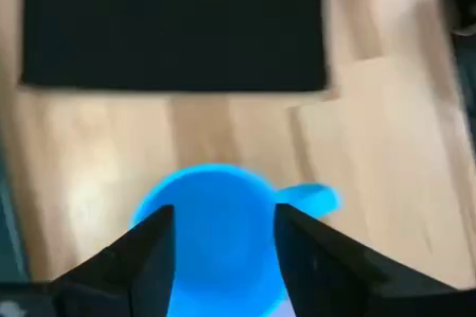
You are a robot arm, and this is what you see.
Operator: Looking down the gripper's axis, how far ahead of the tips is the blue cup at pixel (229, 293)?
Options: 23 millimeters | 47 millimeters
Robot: 47 millimeters
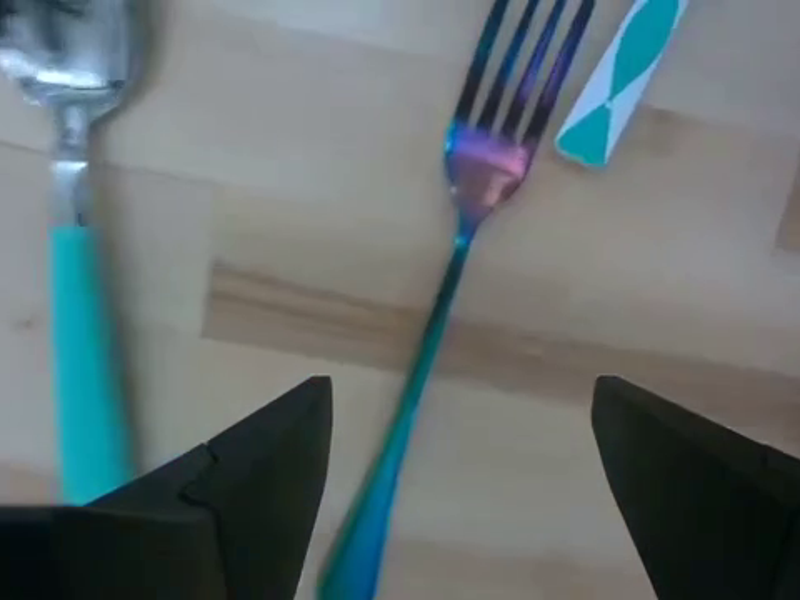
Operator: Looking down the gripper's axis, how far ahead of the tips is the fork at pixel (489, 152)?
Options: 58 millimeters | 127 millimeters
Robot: 58 millimeters
